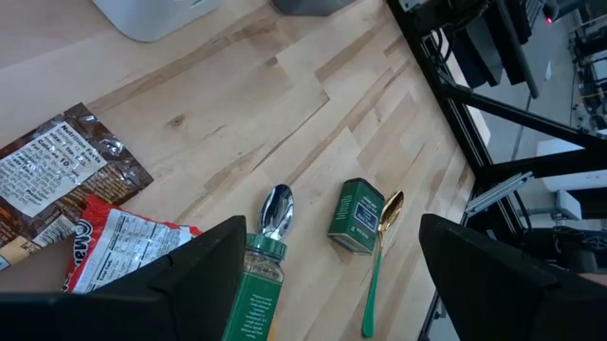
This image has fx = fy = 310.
In pixel coordinates where y counts downward from the top row, which of the brown packet at (x=68, y=161) or the green spice jar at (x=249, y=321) has the larger y value?
Options: the brown packet | the green spice jar
-> the green spice jar
Scanning the picture left to right like English text, which would you reach first, the green spice jar or the brown packet at (x=68, y=161)?
Options: the brown packet | the green spice jar
-> the brown packet
If objects are stored in an array ordered by image column, with index 0 at the left, which gets index 0: the brown packet at (x=68, y=161) or the green spice jar?
Options: the green spice jar | the brown packet
-> the brown packet
